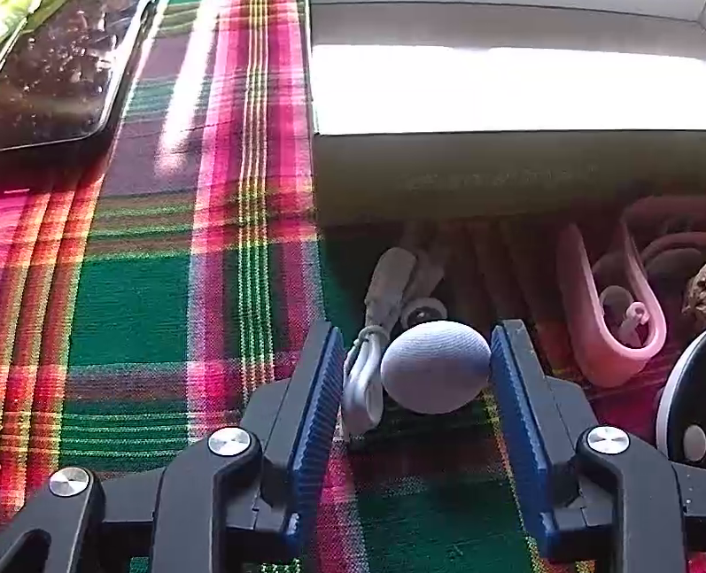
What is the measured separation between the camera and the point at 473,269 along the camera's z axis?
159mm

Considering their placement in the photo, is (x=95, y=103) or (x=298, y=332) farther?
(x=95, y=103)

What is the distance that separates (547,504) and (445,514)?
0.178 feet

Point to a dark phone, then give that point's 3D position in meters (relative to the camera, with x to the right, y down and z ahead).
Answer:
(71,65), at (-0.126, -0.090, 0.202)

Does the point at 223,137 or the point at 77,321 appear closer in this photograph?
the point at 77,321

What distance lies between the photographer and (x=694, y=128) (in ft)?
0.465

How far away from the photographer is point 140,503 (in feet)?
0.248

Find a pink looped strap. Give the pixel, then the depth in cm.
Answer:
(610,295), 13.9 cm

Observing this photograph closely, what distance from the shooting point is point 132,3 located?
229 mm

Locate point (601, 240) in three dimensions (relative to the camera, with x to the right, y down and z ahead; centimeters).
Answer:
(7.6, -1.3, 15.5)

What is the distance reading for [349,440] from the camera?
13.2 centimetres

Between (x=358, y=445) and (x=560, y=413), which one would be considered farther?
(x=358, y=445)

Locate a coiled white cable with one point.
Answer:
[366,367]

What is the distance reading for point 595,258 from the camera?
0.492 ft

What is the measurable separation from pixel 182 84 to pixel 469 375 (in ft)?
0.550

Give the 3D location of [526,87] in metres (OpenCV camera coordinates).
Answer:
(0.072, -0.082, 0.208)

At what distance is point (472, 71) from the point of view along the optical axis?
8.37 inches

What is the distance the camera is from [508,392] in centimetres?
9.9

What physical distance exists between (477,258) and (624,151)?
5.6 centimetres

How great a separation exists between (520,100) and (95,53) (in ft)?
0.610
